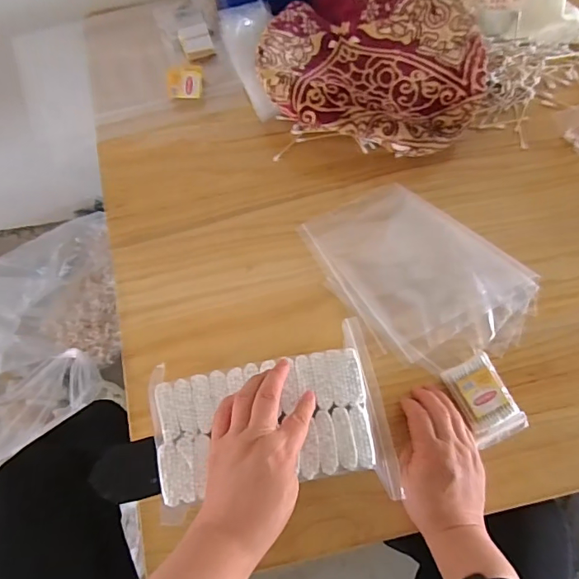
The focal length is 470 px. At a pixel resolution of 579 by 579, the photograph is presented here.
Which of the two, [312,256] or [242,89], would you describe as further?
[242,89]

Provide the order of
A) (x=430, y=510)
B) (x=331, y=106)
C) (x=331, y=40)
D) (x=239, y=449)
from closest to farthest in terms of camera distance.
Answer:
1. (x=239, y=449)
2. (x=430, y=510)
3. (x=331, y=106)
4. (x=331, y=40)

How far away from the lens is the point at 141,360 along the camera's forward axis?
524 mm

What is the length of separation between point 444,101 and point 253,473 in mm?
496

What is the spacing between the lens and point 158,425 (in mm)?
434

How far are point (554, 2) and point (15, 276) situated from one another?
947 mm

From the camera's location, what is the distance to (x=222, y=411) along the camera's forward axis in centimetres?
39.9

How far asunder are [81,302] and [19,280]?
115 mm

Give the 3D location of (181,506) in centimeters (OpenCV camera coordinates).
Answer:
(-10.1, 20.2, 42.5)

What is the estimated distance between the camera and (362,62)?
2.069 ft

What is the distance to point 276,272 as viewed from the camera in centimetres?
57.6

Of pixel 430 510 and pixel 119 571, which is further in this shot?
pixel 119 571

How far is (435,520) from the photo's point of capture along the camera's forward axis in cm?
43.1

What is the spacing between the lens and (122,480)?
0.50m

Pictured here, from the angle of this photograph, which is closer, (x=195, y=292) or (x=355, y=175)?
(x=195, y=292)

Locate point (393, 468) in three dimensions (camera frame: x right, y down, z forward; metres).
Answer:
(0.103, 0.181, 0.465)

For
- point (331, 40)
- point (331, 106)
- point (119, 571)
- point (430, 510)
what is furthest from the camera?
point (331, 40)

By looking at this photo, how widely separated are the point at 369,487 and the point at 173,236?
0.38 metres

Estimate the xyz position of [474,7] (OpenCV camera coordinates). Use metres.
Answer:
(0.238, -0.362, 0.632)

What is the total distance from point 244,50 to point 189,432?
48.2cm

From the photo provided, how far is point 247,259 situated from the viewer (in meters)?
0.58

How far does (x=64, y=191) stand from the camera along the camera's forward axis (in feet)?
3.87

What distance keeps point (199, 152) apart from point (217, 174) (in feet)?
0.13
